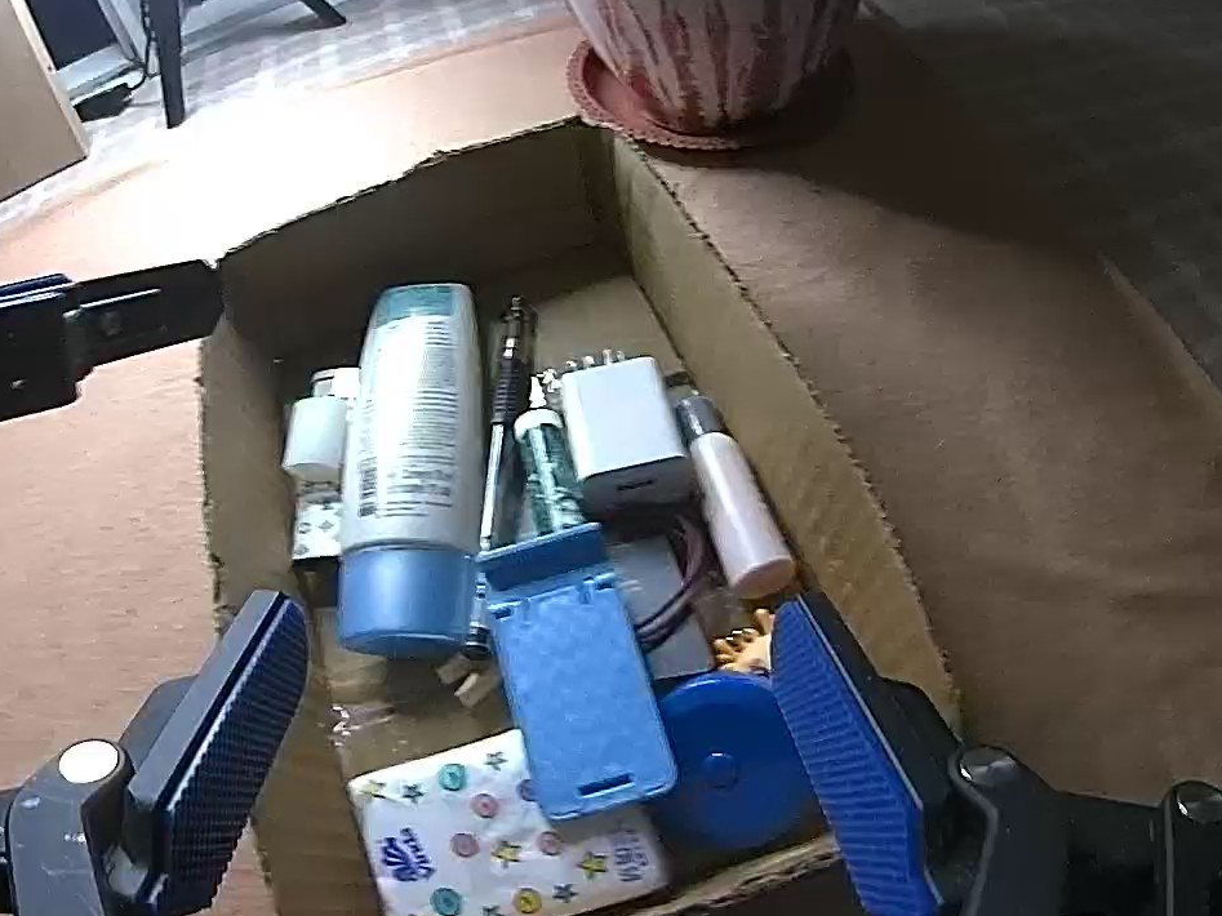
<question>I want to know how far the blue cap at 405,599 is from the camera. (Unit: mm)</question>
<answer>~230 millimetres.</answer>
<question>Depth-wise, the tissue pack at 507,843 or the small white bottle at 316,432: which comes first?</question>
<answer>The tissue pack.</answer>
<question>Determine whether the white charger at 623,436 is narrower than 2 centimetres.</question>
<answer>No.</answer>
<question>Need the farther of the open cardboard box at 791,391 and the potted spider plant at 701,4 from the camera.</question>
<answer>The potted spider plant.</answer>
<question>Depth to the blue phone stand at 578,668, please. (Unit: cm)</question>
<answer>~20.0 centimetres.</answer>
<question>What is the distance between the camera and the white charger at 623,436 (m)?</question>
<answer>~0.246 metres.</answer>
